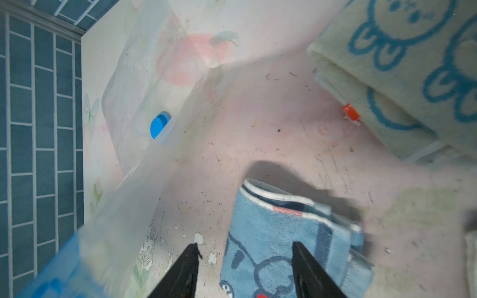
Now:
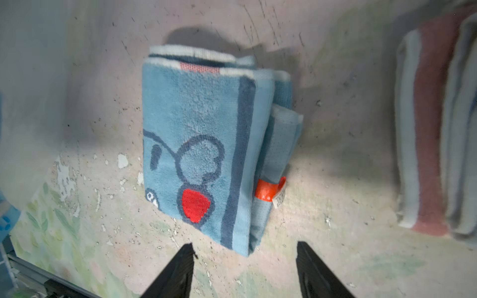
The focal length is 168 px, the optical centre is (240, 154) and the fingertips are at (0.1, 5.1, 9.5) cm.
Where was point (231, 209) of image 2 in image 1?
out of view
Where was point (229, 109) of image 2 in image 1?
[307, 243]
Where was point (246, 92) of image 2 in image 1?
[324, 236]
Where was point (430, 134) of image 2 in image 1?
out of view
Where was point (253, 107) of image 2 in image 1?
[330, 249]
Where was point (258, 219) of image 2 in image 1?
out of view
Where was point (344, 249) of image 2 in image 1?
out of view
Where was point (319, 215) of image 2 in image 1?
out of view
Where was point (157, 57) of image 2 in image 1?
[255, 197]
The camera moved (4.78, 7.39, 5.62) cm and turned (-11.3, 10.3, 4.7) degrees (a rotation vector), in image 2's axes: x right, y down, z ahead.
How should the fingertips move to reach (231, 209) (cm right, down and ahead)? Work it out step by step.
Match in image 1: out of view, so can't triangulate
Estimated depth ≈ 13.3 cm
Right of the camera ≈ -0.7 cm
Down from the camera ≈ 4.1 cm
Offset = (right, down, depth) - fingertips = (-0.7, 4.1, 13.3) - (0.1, 5.1, 9.5) = (-0.8, -1.0, 3.8) cm
Between the fingers? no
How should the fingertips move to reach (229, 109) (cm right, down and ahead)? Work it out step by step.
Match in image 1: (307, 243)
Lens distortion: small, but non-square pixels can throw off triangulation
Estimated depth ≈ 12.5 cm
Right of the camera ≈ -0.8 cm
Down from the camera ≈ -3.1 cm
Offset = (right, down, depth) - fingertips = (-0.8, -3.1, 12.5) - (0.1, 5.1, 9.5) = (-0.9, -8.2, 3.0) cm
Between the fingers? no
